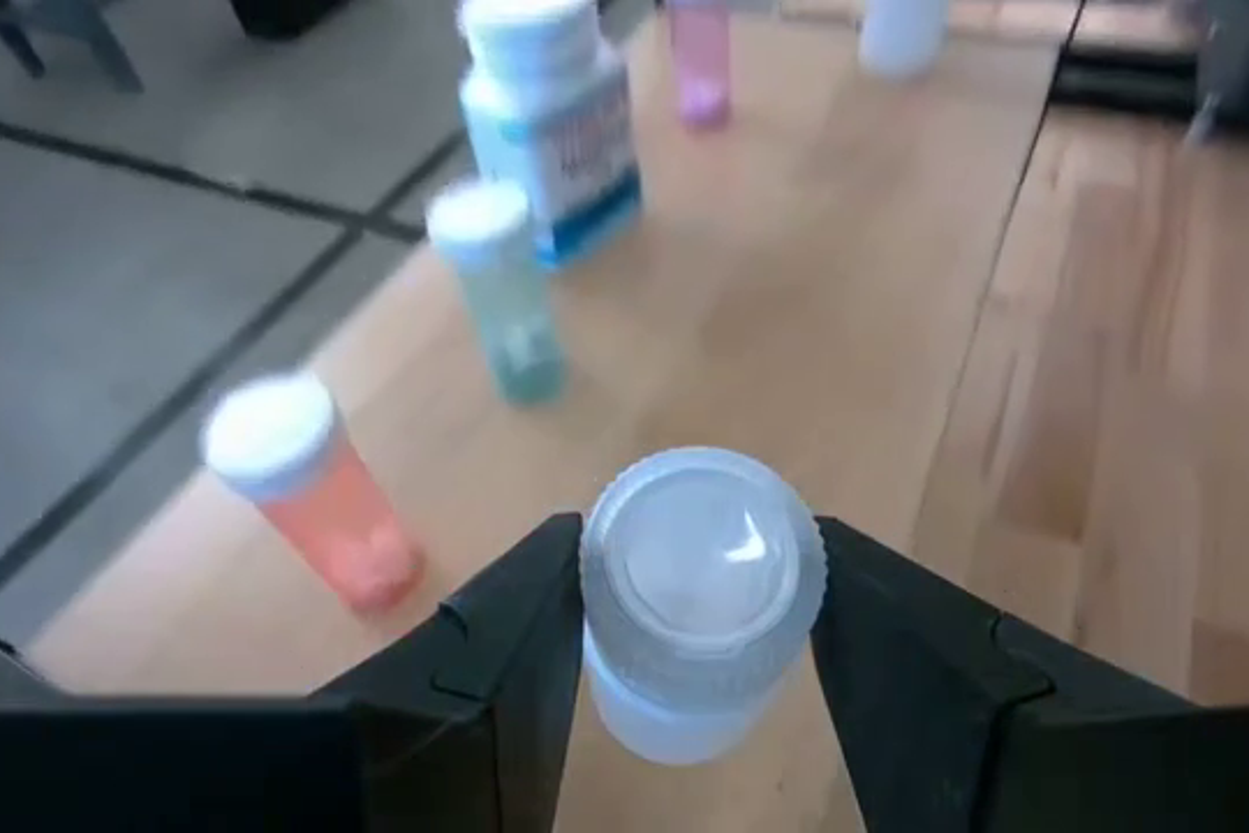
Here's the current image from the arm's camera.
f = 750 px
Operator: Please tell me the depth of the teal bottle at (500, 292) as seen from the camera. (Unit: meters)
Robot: 0.193 meters
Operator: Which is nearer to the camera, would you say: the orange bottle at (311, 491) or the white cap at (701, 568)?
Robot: the white cap
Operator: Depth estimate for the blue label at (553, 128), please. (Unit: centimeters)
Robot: 22.7 centimeters
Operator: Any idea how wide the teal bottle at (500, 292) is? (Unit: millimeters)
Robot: 25 millimeters
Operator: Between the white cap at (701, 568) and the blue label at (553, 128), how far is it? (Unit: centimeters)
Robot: 17.4 centimeters
